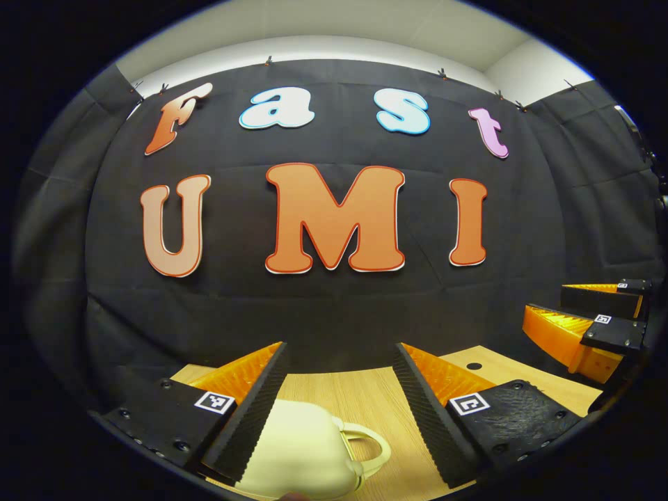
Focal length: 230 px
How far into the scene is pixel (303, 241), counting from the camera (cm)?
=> 51.6
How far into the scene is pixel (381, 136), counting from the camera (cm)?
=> 53.4
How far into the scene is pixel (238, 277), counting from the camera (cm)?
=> 50.6
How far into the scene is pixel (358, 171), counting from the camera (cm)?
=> 53.2
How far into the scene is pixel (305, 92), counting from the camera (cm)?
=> 50.8
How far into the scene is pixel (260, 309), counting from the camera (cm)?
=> 51.9
